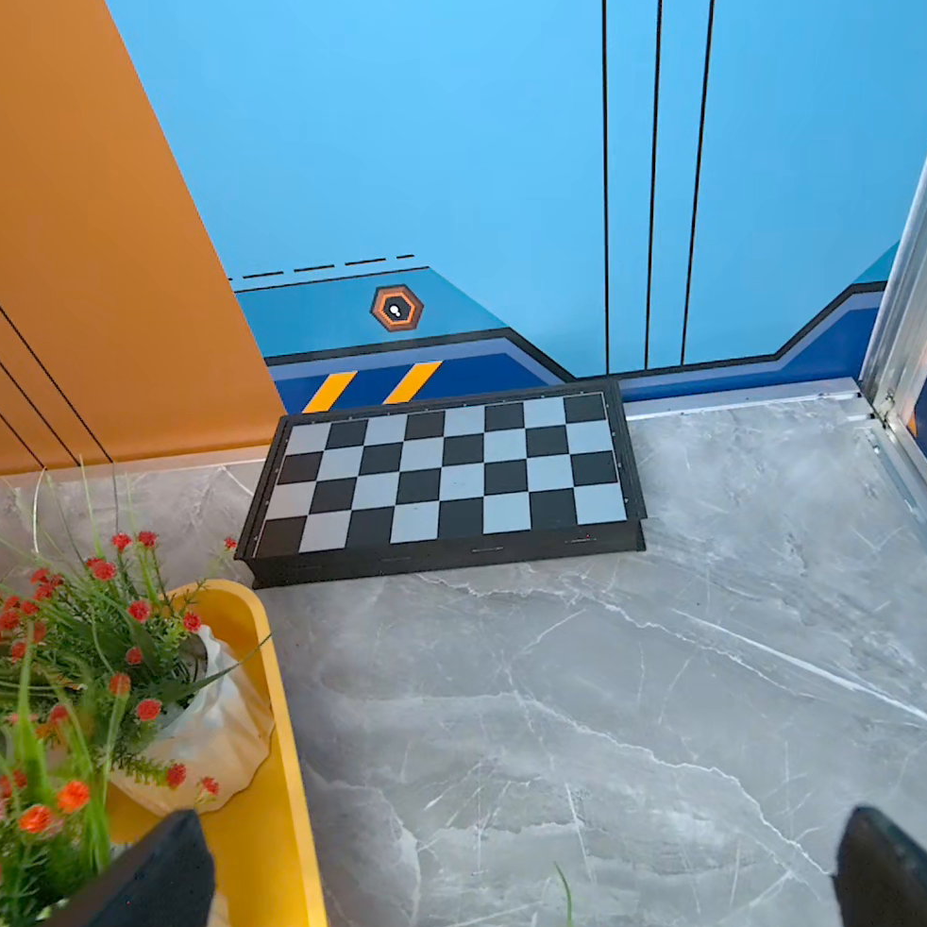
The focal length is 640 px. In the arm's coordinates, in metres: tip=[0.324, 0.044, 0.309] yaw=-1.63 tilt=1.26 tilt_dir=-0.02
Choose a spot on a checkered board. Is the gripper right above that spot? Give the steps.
Checkered board: pixel (445, 477)
Going straight down, the gripper lands: below the image
Gap right in the image ≈ -0.098 m
Gap up in the image ≈ 0.342 m
Image right, in the arm's axes = (cos(yaw), sin(yaw)) = (cos(-1.63), sin(-1.63)) = (-0.059, -0.998)
Image up, in the arm's axes = (-sin(yaw), cos(yaw)) = (0.998, -0.059)
Move = gap right × image right + gap up × image up = -0.098 × (-0.059, -0.998) + 0.342 × (0.998, -0.059) = (0.347, 0.078) m
Goal = tip + move = (0.324, 0.044) + (0.347, 0.078) = (0.671, 0.122) m
Distance to move = √(0.347² + 0.078²) = 0.356 m
Lined up (within 0.02 m)? 0.356 ≥ 0.02, so no
